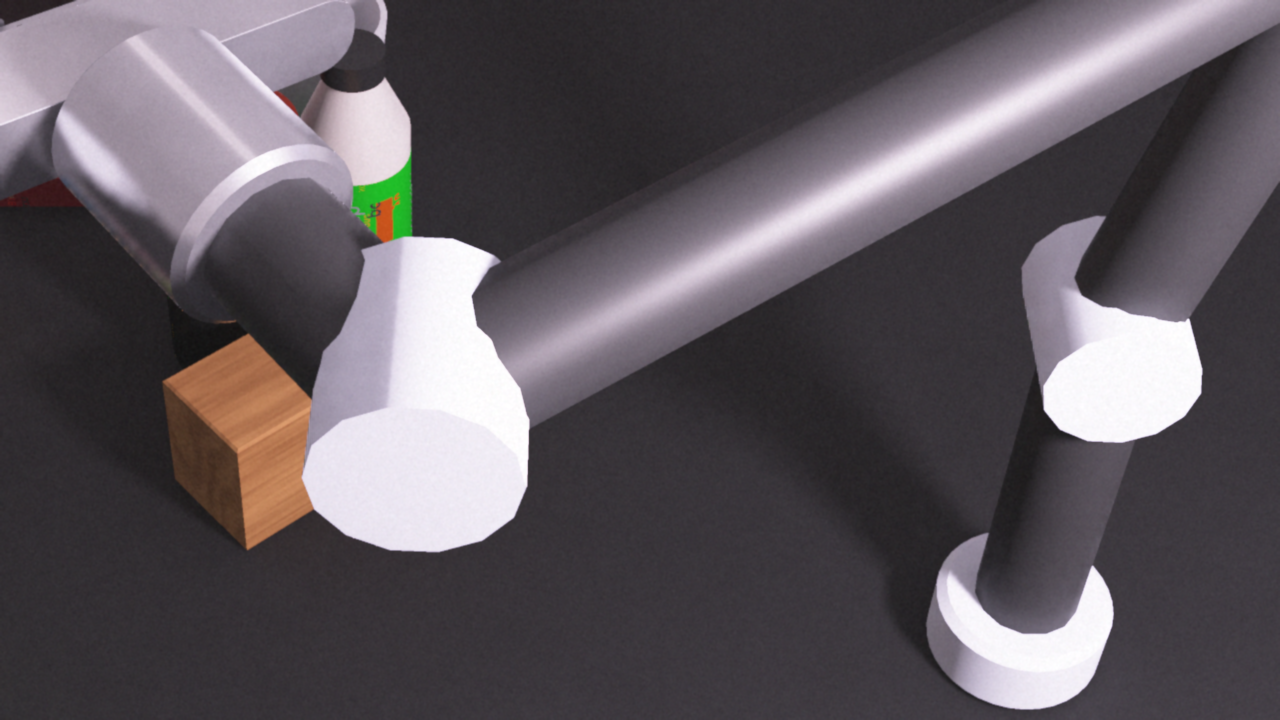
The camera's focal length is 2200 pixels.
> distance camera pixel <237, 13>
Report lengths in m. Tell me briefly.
About 0.668 meters.
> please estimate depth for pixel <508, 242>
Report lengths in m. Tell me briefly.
The camera is 1.118 meters from pixel <508, 242>.
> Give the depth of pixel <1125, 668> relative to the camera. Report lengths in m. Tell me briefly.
I'd estimate 0.957 meters.
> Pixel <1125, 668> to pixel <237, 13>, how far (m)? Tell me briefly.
Estimated: 0.502 meters.
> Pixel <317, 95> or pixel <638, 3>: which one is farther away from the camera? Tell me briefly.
Looks like pixel <638, 3>.
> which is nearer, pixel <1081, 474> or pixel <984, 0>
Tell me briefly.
Pixel <1081, 474> is closest.
